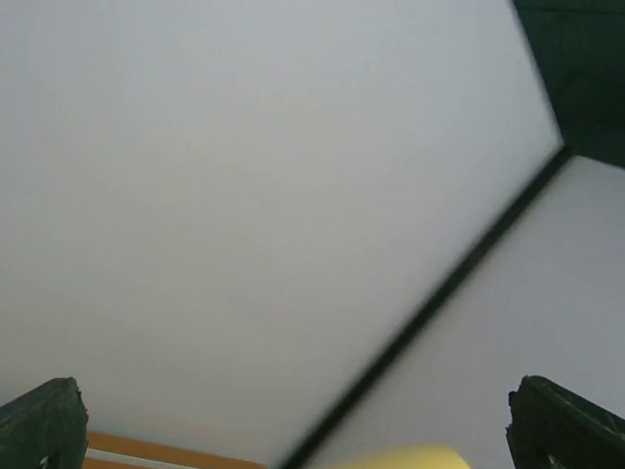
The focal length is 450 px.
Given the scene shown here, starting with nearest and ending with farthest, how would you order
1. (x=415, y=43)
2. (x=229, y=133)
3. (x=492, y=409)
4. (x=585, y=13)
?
1. (x=229, y=133)
2. (x=415, y=43)
3. (x=492, y=409)
4. (x=585, y=13)

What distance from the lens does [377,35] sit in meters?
0.639

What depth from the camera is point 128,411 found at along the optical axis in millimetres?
707

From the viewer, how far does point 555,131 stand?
3.091 feet

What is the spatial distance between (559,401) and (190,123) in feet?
1.778

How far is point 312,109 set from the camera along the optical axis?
0.637 m

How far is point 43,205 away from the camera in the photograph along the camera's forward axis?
510 millimetres

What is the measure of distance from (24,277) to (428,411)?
75.0 cm

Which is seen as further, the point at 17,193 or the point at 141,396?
the point at 141,396

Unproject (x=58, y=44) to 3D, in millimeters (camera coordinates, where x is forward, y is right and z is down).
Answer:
(451, -262, -196)

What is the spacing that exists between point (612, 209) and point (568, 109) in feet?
6.564

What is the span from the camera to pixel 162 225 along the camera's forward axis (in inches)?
23.58

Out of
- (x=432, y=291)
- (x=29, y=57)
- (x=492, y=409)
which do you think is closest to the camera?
(x=29, y=57)

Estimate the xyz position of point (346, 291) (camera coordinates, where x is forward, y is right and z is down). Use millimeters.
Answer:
(841, 61, 106)

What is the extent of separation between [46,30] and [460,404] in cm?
88.0

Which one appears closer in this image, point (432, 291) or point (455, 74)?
point (455, 74)

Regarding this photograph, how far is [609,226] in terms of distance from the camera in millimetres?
867

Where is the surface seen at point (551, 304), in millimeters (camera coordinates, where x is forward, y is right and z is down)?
(866, 448, 131)

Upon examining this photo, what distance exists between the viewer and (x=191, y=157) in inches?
22.73

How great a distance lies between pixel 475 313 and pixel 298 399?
40.2 cm

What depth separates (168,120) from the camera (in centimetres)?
54.2

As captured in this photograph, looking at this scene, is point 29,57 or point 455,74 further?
point 455,74

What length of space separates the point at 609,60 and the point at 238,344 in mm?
2375
